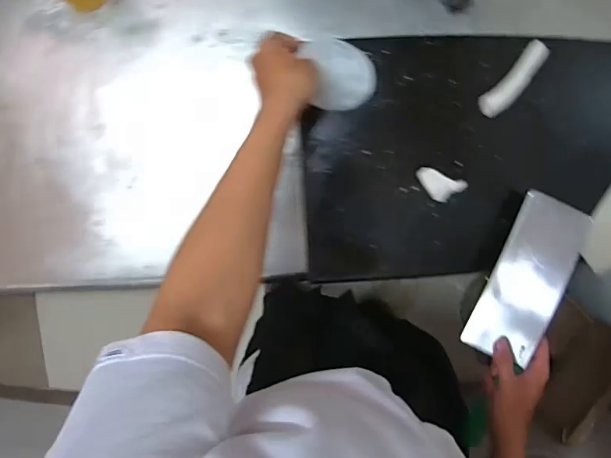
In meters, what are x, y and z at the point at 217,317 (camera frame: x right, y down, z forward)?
(-0.070, 0.071, 0.376)

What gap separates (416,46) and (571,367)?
2.947 feet

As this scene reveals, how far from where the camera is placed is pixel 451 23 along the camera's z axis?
590 mm

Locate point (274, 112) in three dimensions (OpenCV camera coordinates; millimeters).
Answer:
(-29, -114, 462)

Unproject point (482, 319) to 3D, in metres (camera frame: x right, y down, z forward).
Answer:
(0.214, 0.110, 0.546)

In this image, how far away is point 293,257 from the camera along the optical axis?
61.8 cm

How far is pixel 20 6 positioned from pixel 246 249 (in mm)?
593

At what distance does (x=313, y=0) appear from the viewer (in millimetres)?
590

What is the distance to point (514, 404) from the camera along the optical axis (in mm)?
483

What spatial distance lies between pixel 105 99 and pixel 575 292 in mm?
1197

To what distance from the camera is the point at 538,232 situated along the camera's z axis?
1.779 ft

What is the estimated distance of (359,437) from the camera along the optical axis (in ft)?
0.91

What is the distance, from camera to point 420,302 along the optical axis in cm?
141.0

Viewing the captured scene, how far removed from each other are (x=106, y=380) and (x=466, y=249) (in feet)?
1.54

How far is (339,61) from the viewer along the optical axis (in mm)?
579

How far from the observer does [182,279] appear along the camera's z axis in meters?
0.37

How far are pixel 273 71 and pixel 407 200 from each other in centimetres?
23.2
